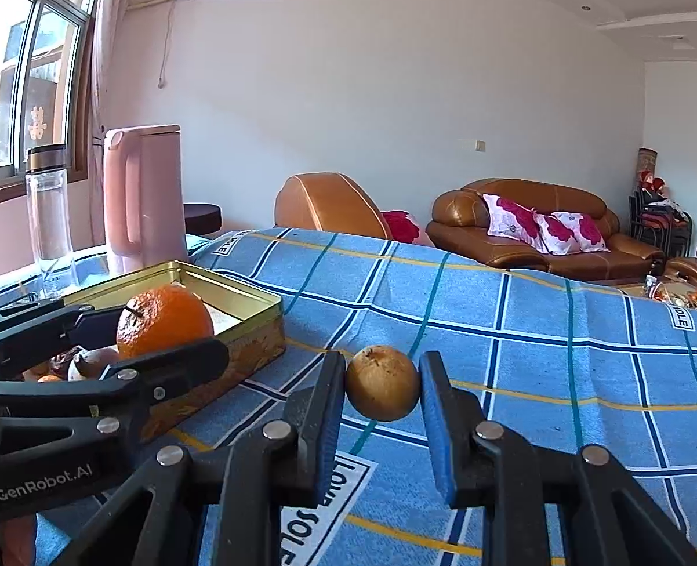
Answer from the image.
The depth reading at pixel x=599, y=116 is 2.7 m.
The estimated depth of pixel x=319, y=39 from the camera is 2.1 m.
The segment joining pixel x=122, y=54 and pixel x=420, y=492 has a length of 2.9 m.
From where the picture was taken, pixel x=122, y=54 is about 1.8 m away.
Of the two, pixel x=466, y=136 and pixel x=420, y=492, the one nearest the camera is pixel x=420, y=492.
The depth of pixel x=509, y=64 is 2.4 m.
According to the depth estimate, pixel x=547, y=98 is 2.6 m from the camera.
